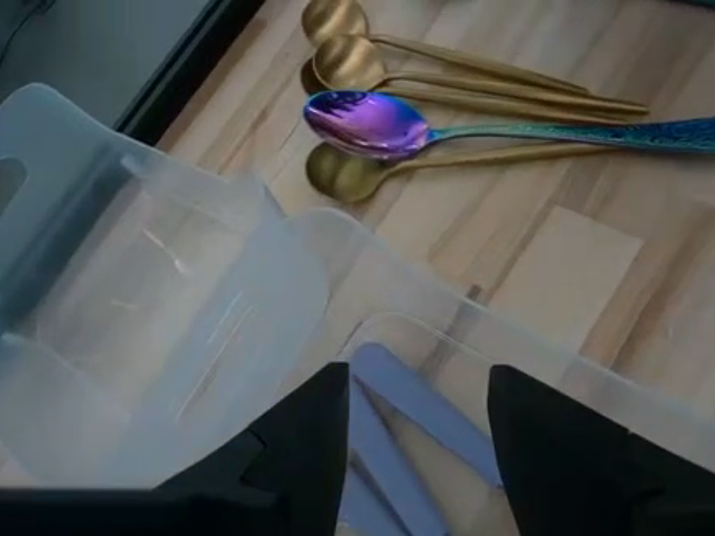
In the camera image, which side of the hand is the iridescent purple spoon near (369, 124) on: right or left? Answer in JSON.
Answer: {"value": "left"}
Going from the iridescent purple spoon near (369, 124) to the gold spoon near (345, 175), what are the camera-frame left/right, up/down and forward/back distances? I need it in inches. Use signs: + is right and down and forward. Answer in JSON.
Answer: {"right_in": -0.5, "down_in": 1.0, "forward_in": 0.2}
